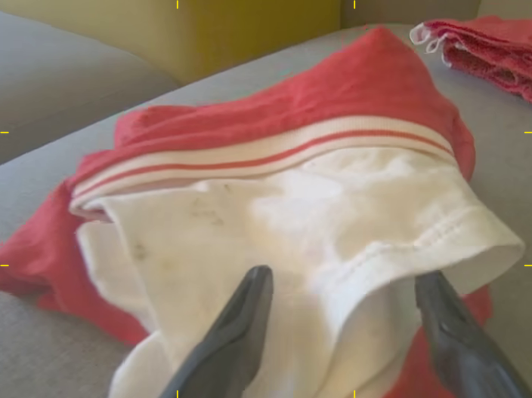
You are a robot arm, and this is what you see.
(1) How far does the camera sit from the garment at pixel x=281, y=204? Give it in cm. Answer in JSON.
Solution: {"result_cm": 13.1}
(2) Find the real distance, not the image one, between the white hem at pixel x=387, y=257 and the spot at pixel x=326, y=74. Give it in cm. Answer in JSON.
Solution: {"result_cm": 9.9}
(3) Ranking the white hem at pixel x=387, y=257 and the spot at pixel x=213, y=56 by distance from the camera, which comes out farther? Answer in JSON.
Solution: {"result": "spot at pixel x=213, y=56"}
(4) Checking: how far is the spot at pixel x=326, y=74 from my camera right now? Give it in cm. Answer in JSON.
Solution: {"result_cm": 16.5}
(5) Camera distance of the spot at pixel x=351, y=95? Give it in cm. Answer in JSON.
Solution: {"result_cm": 15.6}
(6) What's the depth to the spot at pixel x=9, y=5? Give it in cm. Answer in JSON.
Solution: {"result_cm": 96.0}
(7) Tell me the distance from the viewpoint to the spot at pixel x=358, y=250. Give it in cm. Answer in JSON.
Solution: {"result_cm": 10.3}
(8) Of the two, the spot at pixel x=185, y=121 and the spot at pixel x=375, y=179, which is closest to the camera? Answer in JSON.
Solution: {"result": "spot at pixel x=375, y=179"}
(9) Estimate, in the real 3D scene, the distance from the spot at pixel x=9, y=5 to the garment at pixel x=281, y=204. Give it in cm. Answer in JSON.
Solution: {"result_cm": 109.1}
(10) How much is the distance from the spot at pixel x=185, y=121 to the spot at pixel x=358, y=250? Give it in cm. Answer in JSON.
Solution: {"result_cm": 10.0}
